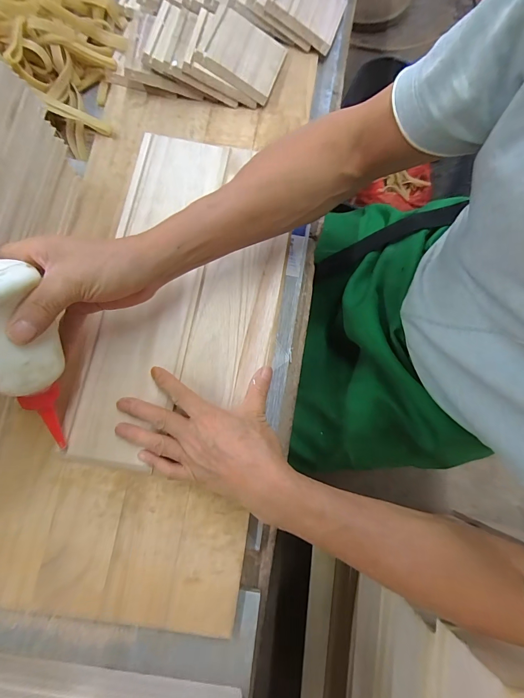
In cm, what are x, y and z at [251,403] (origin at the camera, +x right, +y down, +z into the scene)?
(-1.0, 5.3, 31.8)

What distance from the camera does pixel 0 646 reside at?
301 mm

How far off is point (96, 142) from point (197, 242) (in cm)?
25.6

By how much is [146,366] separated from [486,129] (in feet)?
1.12

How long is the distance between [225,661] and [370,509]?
0.20 m

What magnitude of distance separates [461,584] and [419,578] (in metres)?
0.03

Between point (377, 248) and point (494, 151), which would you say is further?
point (377, 248)

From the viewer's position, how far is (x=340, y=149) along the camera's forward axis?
282mm

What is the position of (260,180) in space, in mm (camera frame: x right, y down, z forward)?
(-1, -145, 285)

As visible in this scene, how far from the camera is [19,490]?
0.32m

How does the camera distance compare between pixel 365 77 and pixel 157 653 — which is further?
pixel 365 77

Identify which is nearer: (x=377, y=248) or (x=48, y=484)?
(x=48, y=484)

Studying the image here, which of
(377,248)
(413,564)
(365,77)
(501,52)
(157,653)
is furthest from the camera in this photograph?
(365,77)

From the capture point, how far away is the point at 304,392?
19.22 inches

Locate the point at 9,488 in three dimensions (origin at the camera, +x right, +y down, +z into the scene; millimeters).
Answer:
(-247, 136, 323)

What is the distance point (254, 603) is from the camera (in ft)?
1.05

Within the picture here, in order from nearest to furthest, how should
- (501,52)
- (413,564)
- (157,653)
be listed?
(501,52), (413,564), (157,653)

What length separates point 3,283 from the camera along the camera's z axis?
0.22 metres

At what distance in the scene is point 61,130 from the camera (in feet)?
1.42

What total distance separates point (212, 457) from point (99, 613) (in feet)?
0.62

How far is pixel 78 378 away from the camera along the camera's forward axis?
338 millimetres

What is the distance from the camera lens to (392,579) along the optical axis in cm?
25.2

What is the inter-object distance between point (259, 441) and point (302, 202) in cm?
21.7
